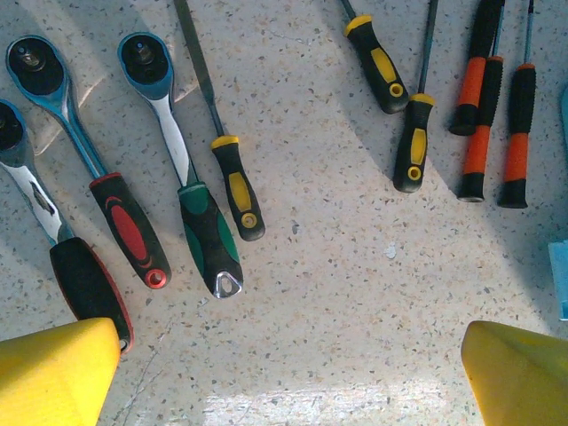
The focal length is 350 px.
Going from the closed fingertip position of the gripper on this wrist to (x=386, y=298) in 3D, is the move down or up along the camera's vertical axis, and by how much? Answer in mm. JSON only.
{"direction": "down", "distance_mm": 20}

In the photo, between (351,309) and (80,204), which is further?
(351,309)

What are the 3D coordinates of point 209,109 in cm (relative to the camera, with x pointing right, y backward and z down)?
(-4.3, -20.1, -6.0)

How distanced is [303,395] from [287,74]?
7.72 inches

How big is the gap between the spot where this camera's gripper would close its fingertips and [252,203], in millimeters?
108

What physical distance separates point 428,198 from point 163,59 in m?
0.179

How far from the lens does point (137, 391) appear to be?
197 mm

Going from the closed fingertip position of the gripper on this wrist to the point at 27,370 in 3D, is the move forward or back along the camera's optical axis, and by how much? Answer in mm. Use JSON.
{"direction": "back", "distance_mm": 28}

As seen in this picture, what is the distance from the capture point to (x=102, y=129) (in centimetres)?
19.6

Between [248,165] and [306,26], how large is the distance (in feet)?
0.310

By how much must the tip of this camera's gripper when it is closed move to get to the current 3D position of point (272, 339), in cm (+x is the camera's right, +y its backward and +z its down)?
(-0.8, -11.5, 4.2)

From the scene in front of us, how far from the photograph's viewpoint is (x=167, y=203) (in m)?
0.201

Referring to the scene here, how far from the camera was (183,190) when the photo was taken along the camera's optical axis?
0.619ft

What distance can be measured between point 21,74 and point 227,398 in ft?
0.691

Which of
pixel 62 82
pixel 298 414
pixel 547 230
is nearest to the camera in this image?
pixel 62 82

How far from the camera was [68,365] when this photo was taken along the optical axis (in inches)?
2.95

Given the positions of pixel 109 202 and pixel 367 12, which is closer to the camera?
pixel 109 202

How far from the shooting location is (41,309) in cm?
19.1

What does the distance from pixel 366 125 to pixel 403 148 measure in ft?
0.088

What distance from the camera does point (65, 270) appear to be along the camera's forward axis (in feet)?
0.584

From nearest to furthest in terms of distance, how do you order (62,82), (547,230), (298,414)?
1. (62,82)
2. (298,414)
3. (547,230)

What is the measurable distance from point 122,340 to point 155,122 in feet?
0.399

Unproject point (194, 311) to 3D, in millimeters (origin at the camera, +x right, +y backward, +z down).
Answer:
(-52, -202, 58)

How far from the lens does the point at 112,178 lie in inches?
7.17

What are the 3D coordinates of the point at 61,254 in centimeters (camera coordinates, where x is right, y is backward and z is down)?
(-11.6, -17.9, 2.2)

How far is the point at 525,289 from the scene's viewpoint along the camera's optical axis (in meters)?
0.232

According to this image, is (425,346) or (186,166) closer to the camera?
(186,166)
